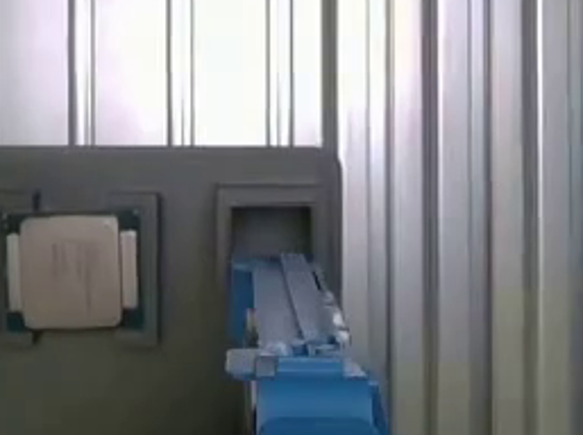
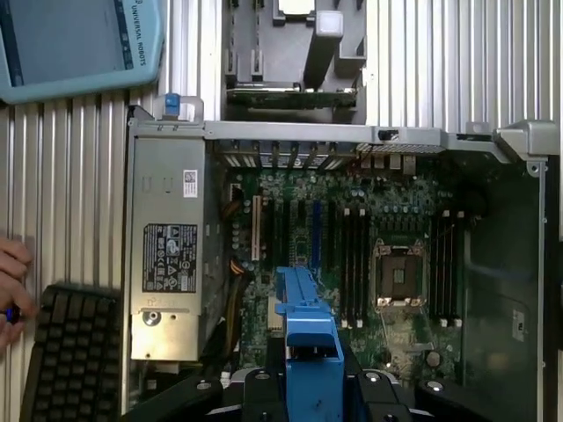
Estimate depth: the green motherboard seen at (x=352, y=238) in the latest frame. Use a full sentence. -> The picture puts the green motherboard seen at (x=352, y=238) in the latest frame at a depth of 0.473 meters.
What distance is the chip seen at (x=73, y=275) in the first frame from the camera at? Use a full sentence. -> The chip seen at (x=73, y=275) in the first frame sits 0.330 meters from the camera.
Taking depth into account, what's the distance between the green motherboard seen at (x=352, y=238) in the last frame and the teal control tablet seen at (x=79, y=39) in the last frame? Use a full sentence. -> A straight line from the green motherboard seen at (x=352, y=238) in the last frame to the teal control tablet seen at (x=79, y=39) in the last frame would be 0.454 meters long.
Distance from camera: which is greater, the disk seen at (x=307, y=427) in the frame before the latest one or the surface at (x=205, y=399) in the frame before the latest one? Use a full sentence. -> Of the disk seen at (x=307, y=427) in the frame before the latest one and the surface at (x=205, y=399) in the frame before the latest one, the more distant from the viewpoint is the surface at (x=205, y=399) in the frame before the latest one.
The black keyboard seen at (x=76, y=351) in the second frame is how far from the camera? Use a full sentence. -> Measured from the camera, the black keyboard seen at (x=76, y=351) in the second frame is 0.452 meters away.
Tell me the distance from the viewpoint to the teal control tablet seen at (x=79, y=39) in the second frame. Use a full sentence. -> The teal control tablet seen at (x=79, y=39) in the second frame sits 0.458 meters from the camera.
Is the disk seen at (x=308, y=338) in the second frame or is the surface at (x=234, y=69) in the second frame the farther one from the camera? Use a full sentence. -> Between the surface at (x=234, y=69) in the second frame and the disk seen at (x=308, y=338) in the second frame, the one that lies farther from the camera is the surface at (x=234, y=69) in the second frame.
